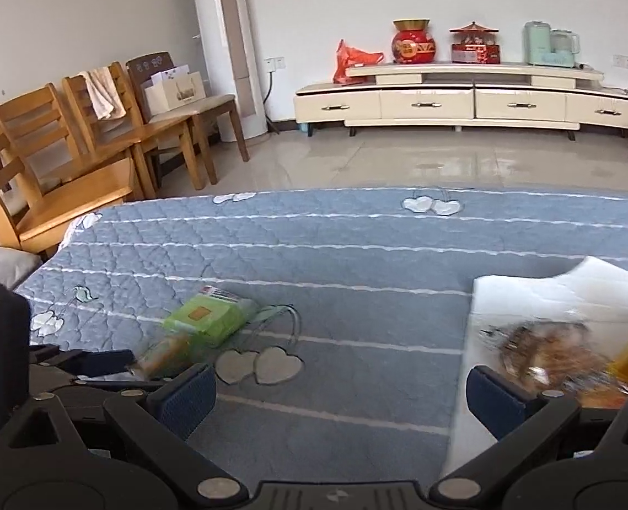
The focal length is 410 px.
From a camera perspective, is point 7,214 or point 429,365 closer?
point 429,365

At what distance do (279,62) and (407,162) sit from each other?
49.82 inches

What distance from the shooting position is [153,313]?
34.6cm

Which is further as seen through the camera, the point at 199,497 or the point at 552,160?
the point at 552,160

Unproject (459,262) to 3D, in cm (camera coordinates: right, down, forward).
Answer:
(12.5, 0.6, 34.1)

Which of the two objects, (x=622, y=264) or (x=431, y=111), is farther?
(x=431, y=111)

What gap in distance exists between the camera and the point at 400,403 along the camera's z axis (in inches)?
8.90

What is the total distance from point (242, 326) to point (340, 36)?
2579 millimetres

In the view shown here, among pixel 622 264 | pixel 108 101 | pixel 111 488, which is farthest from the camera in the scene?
pixel 108 101

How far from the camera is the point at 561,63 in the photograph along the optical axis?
77.88 inches

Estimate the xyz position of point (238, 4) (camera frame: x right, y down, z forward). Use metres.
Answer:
(-0.525, -1.656, 2.328)

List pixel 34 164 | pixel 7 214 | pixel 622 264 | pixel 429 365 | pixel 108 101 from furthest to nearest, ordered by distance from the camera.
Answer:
pixel 108 101
pixel 34 164
pixel 7 214
pixel 622 264
pixel 429 365

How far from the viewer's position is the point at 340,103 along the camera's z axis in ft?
8.021

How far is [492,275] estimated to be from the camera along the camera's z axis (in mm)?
316

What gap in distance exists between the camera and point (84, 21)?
5.315 feet

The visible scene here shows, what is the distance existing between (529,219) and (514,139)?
2.093m

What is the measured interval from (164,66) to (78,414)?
2.449 metres

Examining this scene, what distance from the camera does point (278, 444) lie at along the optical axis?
0.214m

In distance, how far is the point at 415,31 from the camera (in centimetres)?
218.3

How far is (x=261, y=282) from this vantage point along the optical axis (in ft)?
1.188

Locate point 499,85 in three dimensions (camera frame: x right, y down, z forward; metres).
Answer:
(1.071, -1.011, 2.092)

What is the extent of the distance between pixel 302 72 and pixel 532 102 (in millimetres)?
1505

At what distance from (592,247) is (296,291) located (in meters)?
0.280
